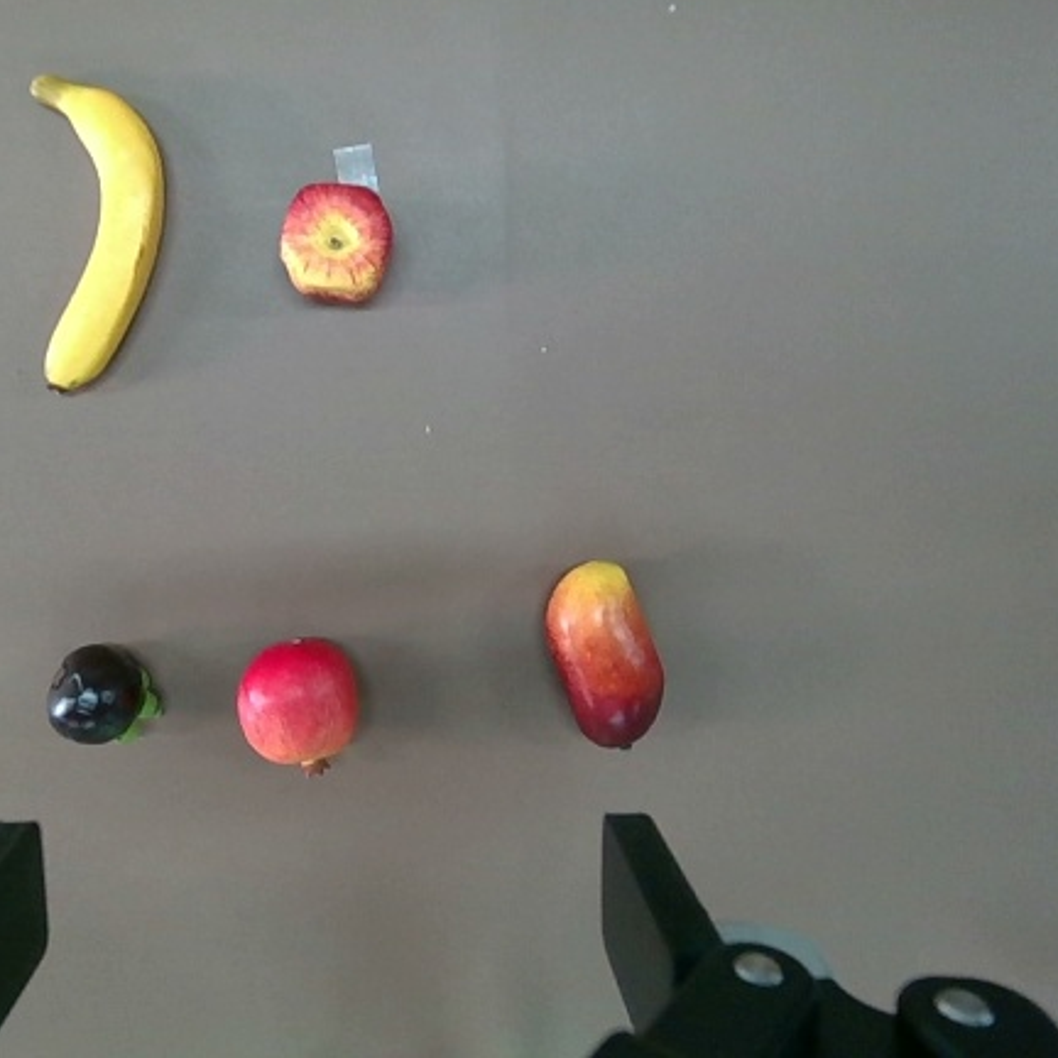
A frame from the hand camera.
Looking from the camera, where would a wedge on the banana stop it from drifting sideways into the apple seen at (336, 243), left or right?
A. left
B. right
B.

If some code reports x(the apple) < x(the banana) for this photo, which way across the image, left or right, does its x-axis run?
A. left
B. right
A.

